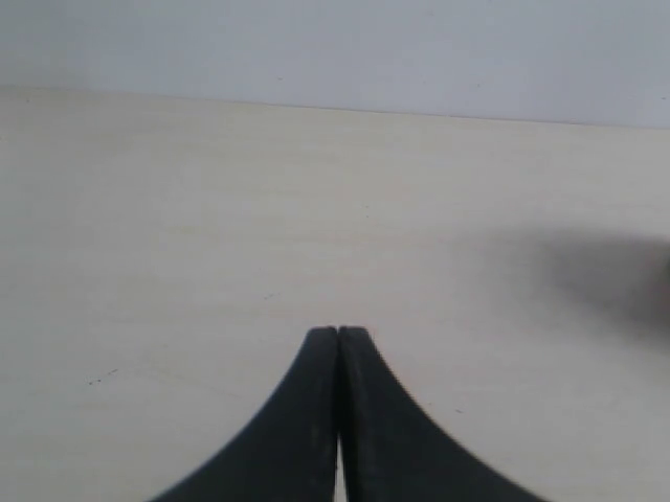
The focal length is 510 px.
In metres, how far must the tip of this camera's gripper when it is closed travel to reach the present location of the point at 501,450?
0.22

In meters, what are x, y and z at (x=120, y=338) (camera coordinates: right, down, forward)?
(-0.137, 0.071, 0.335)

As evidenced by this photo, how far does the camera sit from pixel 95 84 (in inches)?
25.39

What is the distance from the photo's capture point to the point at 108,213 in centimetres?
44.3

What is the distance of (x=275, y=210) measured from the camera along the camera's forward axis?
46.8 centimetres

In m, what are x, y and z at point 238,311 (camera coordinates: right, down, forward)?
(-0.067, 0.059, 0.362)

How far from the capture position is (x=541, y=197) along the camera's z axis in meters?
0.53

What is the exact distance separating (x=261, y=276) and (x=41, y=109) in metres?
0.39

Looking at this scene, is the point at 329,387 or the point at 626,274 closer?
the point at 329,387

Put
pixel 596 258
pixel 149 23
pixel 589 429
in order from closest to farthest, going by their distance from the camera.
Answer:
pixel 589 429
pixel 596 258
pixel 149 23

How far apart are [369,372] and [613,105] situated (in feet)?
2.36

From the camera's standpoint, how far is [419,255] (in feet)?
1.42

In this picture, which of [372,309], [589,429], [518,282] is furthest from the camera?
[518,282]

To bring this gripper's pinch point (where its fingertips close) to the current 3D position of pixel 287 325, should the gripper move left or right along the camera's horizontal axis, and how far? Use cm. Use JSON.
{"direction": "left", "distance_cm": 3.3}

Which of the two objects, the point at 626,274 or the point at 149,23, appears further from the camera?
the point at 149,23

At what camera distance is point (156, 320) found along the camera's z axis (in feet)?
1.15

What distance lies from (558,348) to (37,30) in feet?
2.09

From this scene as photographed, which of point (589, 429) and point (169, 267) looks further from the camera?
point (169, 267)

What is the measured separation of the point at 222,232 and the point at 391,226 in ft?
0.49

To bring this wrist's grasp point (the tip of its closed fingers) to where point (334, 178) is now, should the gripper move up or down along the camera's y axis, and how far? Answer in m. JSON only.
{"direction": "up", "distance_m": 0.082}

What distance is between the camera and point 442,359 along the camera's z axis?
0.34 m

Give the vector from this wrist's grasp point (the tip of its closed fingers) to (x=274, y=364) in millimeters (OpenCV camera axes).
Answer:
(-39, 55, 208)

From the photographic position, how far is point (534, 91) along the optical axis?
67.1cm

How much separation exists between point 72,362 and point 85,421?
0.149 ft

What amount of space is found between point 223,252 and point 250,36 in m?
0.32

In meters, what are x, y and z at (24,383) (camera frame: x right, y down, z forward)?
(-0.179, 0.091, 0.303)

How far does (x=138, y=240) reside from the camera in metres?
0.42
